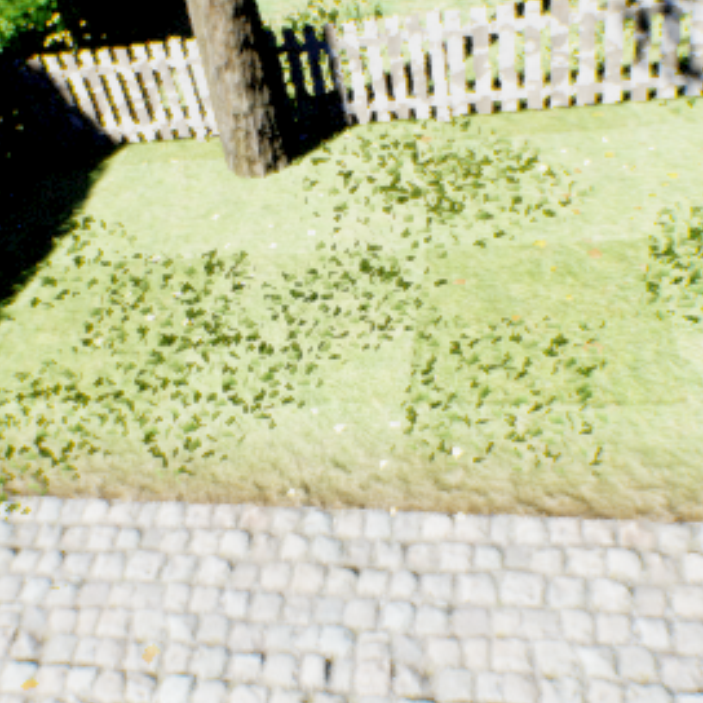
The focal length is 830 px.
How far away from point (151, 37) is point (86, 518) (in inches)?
377

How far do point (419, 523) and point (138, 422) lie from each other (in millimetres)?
2519

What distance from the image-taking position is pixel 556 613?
16.6ft

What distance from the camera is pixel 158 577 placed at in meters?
5.63

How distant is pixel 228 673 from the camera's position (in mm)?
5068

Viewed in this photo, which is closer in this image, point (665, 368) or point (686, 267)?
point (665, 368)

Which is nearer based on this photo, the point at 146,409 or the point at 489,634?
the point at 489,634

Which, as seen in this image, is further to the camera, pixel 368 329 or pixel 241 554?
pixel 368 329

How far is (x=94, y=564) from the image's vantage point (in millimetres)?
5779

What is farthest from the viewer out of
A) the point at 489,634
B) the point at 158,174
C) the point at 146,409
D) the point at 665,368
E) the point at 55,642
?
the point at 158,174

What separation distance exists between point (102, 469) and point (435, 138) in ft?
17.3

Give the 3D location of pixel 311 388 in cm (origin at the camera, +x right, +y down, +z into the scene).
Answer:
(-34, 29, 671)

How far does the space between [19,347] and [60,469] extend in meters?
1.78

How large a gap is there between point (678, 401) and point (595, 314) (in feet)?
3.55

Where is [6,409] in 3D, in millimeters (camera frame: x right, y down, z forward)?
(-3018, 494, 7092)

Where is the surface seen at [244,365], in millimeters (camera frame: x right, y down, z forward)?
(-932, 106, 7041)

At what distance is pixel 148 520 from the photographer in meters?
5.99

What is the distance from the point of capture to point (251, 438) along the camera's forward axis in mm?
6424

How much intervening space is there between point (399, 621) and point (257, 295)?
3553 mm

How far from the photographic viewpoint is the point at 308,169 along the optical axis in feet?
30.5

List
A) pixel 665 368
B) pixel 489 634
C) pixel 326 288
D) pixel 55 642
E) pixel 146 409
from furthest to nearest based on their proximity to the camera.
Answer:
1. pixel 326 288
2. pixel 146 409
3. pixel 665 368
4. pixel 55 642
5. pixel 489 634

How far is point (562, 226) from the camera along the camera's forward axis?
7.78 metres

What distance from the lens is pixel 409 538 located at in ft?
18.3
